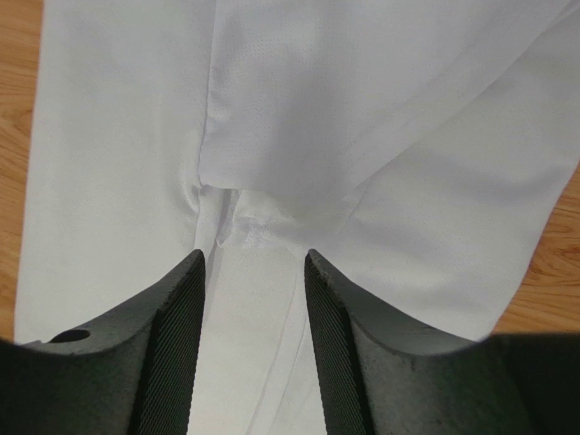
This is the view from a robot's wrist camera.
### Does the white cloth @ [334, 102] appear on the left or right relative to the tool tip?
right

### How far ahead, along the approach direction, is the white cloth @ [334, 102] from the gripper fingers? Use cm. Roughly is fine.
7

